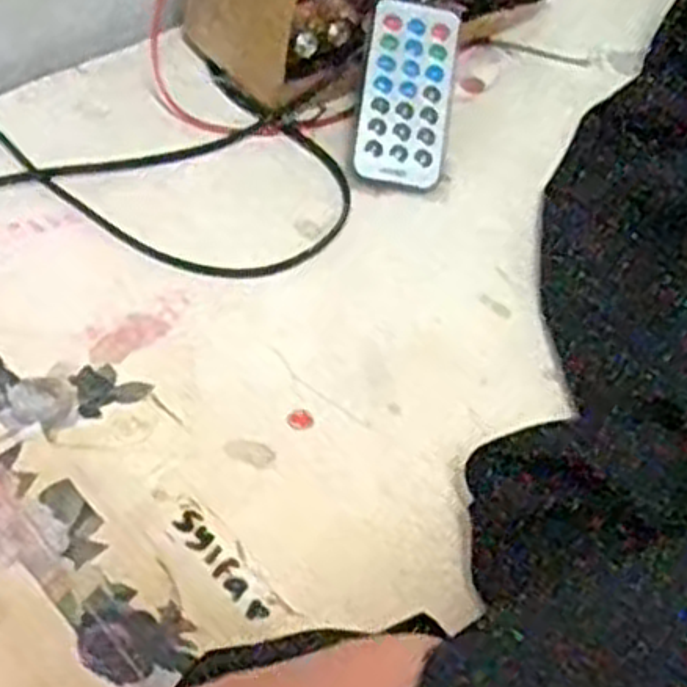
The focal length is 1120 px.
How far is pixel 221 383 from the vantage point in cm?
40.7

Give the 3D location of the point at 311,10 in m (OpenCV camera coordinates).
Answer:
(-0.015, -0.155, 0.511)

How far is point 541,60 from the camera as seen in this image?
0.55 m

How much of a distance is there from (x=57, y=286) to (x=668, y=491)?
9.19 inches

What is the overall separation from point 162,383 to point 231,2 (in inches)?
7.34

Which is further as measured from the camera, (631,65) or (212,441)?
(631,65)

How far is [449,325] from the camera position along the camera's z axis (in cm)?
44.1

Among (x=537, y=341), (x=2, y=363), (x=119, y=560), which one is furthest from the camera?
(x=537, y=341)

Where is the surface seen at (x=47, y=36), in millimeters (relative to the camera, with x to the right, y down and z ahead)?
(-133, -138, 491)

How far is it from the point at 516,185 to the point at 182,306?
0.534 ft

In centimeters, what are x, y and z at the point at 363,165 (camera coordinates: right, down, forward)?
(0.8, -7.7, 47.8)

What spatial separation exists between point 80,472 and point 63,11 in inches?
8.85

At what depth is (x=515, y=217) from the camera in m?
0.48

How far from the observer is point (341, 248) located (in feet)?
1.51

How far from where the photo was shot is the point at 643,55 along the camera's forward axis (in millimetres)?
562

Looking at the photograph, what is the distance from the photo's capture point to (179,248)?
0.45 metres

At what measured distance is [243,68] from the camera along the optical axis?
499 mm

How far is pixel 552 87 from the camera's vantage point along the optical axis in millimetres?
541

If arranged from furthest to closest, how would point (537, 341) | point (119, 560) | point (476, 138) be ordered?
point (476, 138), point (537, 341), point (119, 560)

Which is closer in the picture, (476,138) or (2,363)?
(2,363)

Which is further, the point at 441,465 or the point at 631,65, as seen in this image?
the point at 631,65

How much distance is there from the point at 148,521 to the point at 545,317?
0.18 metres

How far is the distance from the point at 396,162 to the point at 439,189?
2.2cm
